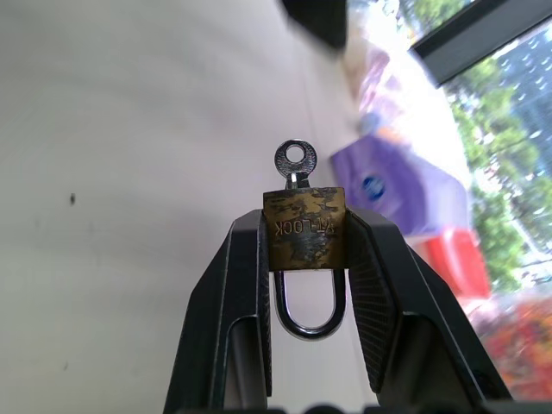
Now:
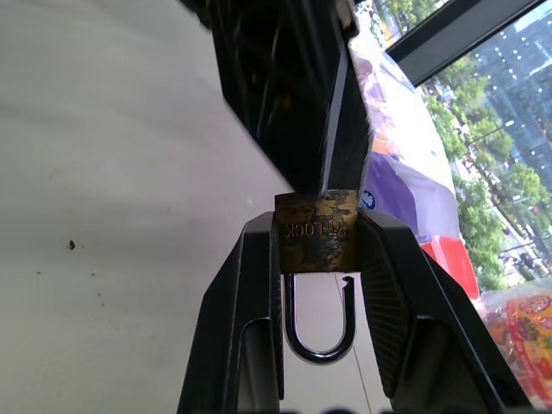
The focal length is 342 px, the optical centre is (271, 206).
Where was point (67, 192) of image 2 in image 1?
[73, 149]
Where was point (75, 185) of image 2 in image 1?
[81, 144]
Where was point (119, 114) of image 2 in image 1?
[132, 82]
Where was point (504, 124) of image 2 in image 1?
[529, 136]
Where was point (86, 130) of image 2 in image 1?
[98, 94]
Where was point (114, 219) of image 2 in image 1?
[117, 180]
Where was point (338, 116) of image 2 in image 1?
moved
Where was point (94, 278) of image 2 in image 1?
[92, 233]
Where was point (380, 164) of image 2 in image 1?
[391, 153]
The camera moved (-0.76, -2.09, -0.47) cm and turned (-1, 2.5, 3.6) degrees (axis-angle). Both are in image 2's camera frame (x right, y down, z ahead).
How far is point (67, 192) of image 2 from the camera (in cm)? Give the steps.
Match in image 1: (73, 149)
Lens distortion: small
Without the rotation = (73, 149) rotated by (1, -2.5, -3.6) degrees = (48, 155)
Disparity in y = 155 - 192 = -37 px
Pixels from centre = 155 - 206 = -51 px
Depth = (focal length * move down - pixels from centre * move ahead) / disparity = (342 * (-2.09) - (-51) * (-0.47)) / (-37) = (-714.78 - 23.97) / (-37) = -738.75 / (-37) = 20.0 cm
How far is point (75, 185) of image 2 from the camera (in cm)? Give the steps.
Match in image 1: (81, 144)
Lens distortion: small
Without the rotation = (81, 144) rotated by (1, -2.5, -3.6) degrees = (56, 149)
Disparity in y = 149 - 185 = -36 px
Pixels from centre = 149 - 206 = -57 px
Depth = (focal length * move down - pixels from centre * move ahead) / disparity = (342 * (-2.09) - (-57) * (-0.47)) / (-36) = (-714.78 - 26.79) / (-36) = -741.57 / (-36) = 20.6 cm
